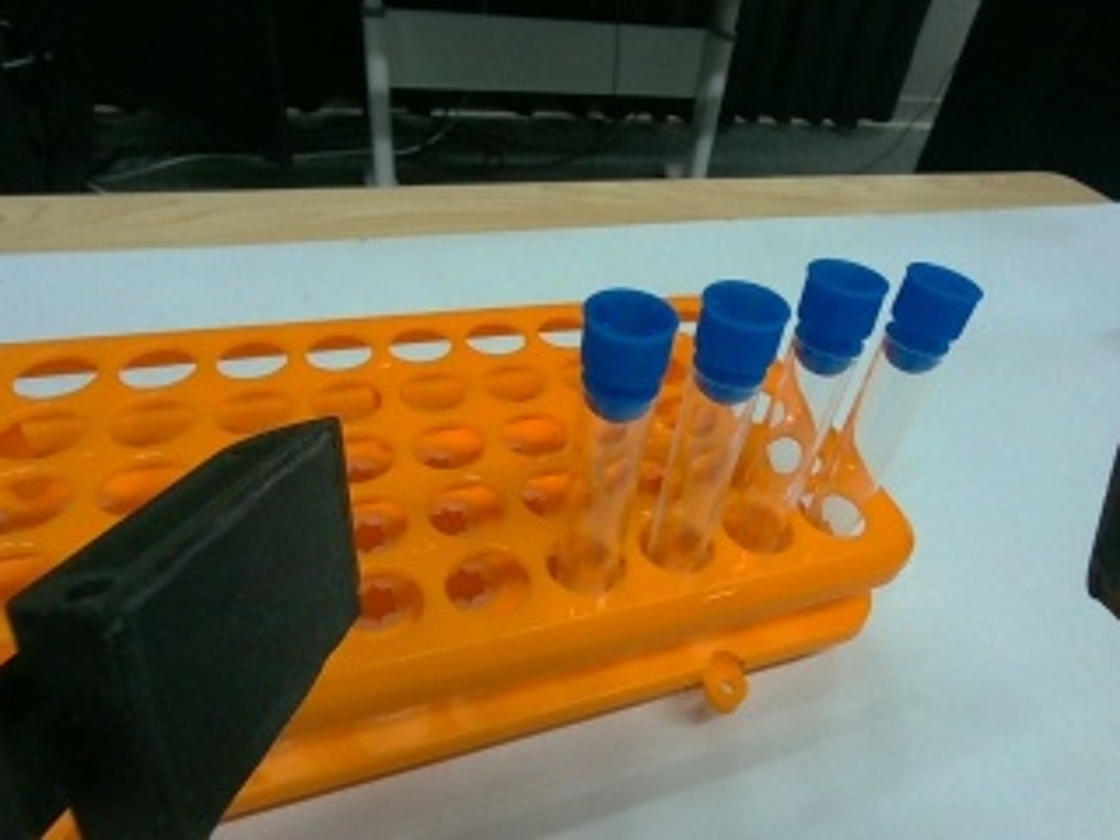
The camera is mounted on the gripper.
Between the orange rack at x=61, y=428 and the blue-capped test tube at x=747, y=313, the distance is 17 cm.
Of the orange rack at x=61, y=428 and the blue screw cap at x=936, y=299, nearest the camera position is the blue screw cap.
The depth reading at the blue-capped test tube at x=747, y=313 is 14 cm.
